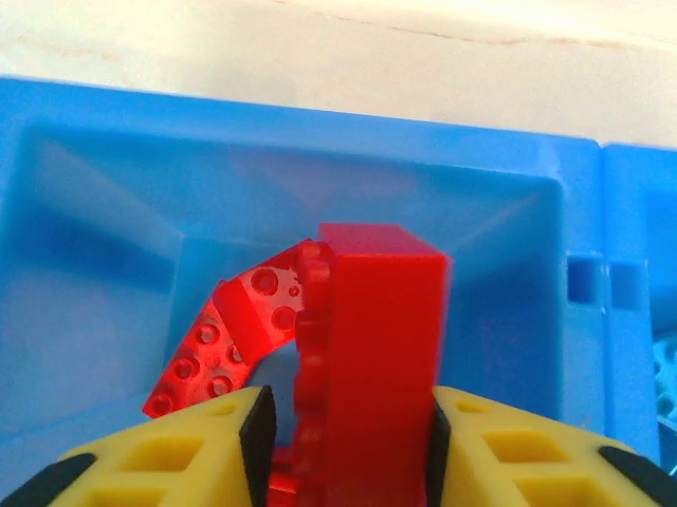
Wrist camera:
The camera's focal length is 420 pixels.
### If I stand where the camera is, which way do I move my hand to go from the small red plastic brick at (257, 303) to the red lego at (370, 326), left or right?
Right

### In a mirror-image copy of the picture, is the red lego at (370, 326) farther left than the small red plastic brick at (257, 303)?
Yes

### To tow the bright blue rectangular plastic tray at (140, 198) toward the nearer side edge of the picture, do you pull it right?
No

### Which edge of the photo, right or left, is the bright blue rectangular plastic tray at (140, 198) nearer to?
Left

